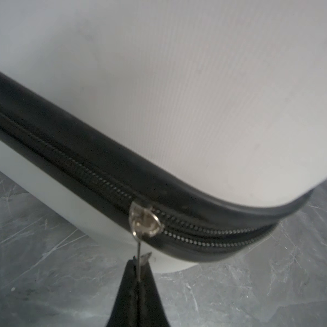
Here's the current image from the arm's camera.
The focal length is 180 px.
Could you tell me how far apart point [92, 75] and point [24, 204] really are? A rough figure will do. Around 206 mm, point to point.
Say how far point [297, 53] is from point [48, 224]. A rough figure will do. About 239 mm.
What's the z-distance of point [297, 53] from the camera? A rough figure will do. The depth is 49 mm.
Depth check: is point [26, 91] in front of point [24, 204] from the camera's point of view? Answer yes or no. Yes
